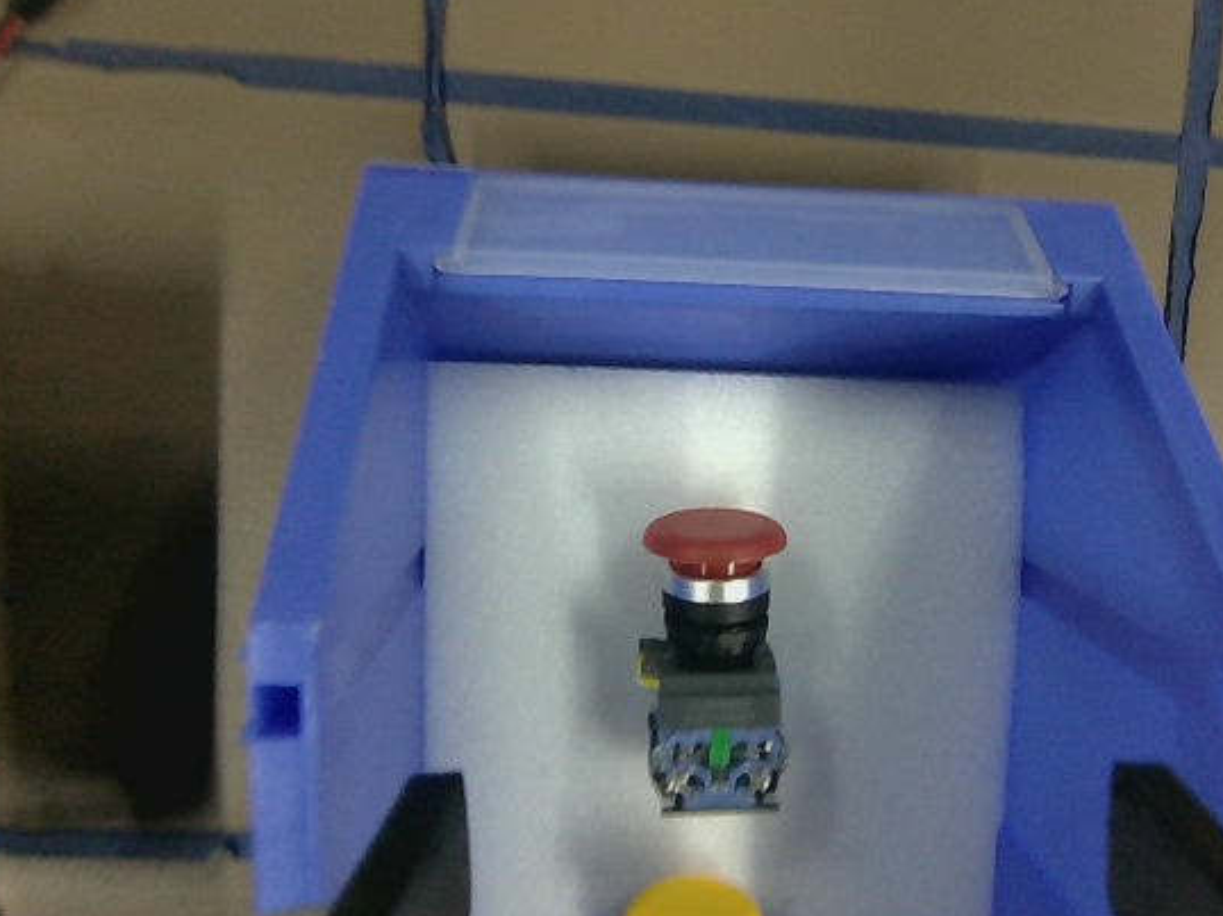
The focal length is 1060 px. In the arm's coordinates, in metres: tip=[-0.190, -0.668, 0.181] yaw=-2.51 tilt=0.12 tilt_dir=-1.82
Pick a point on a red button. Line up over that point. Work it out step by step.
Red button: at (712, 648)
Where the gripper would land: (710, 621)
Gap right in the image ≈ 0.000 m
Gap up in the image ≈ -0.008 m
Image right, in the arm's axes = (cos(yaw), sin(yaw)) = (cos(-2.51), sin(-2.51)) = (-0.807, -0.590)
Image up, in the arm's axes = (-sin(yaw), cos(yaw)) = (0.590, -0.807)
Move = gap right * image right + gap up * image up = 0.000 * (-0.807, -0.590) + (-0.008) * (0.590, -0.807) = (-0.005, 0.006) m
New position = tip + move = (-0.190, -0.668) + (-0.005, 0.006) = (-0.195, -0.662) m
Distance to move = sqrt((-0.005)^2 + 0.006^2) = 0.008 m
Lined up to begin with (within 0.02 m)? 0.008 < 0.02, so yes
